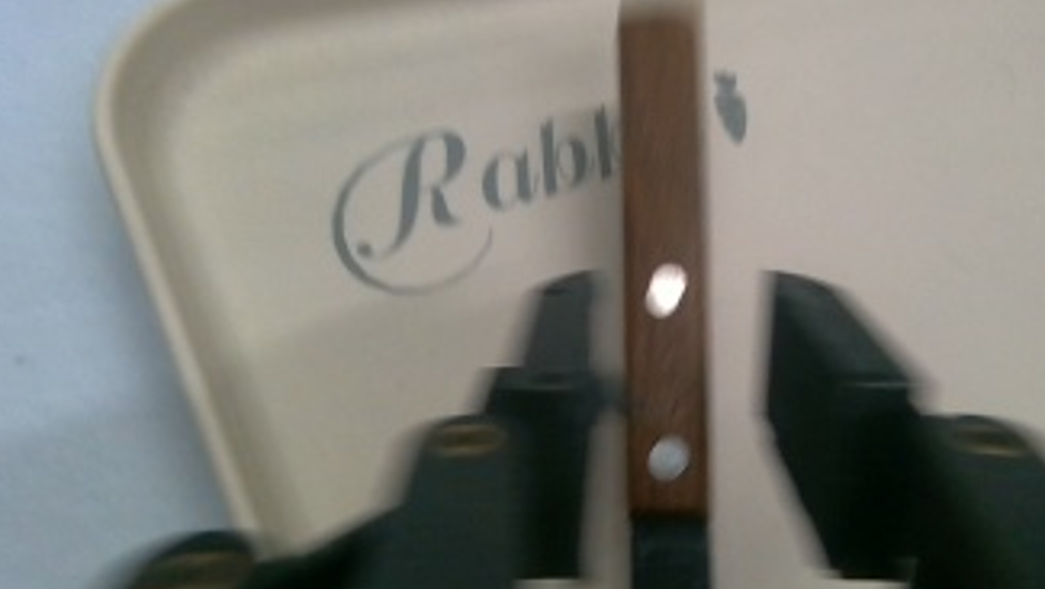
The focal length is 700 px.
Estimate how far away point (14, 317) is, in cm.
10.8
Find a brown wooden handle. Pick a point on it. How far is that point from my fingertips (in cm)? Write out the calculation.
Where the fingertips would meet: at (674, 362), depth ≈ 11.2 cm
Brown wooden handle: at (663, 436), depth ≈ 9.5 cm
Ahead = object depth - fingertip depth = 9.5 - 11.2 = -1.7 cm
Right of the fingertips ≈ -0.3 cm
Down from the fingertips ≈ 0.9 cm
Straight-line distance = sqrt(ahead^2 + right^2 + down^2) = sqrt((-1.7)^2 + (-0.3)^2 + 0.9^2) = 1.9 cm
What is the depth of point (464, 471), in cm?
6.8
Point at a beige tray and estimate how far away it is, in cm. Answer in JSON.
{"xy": [1011, 152], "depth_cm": 19.0}
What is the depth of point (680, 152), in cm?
9.9
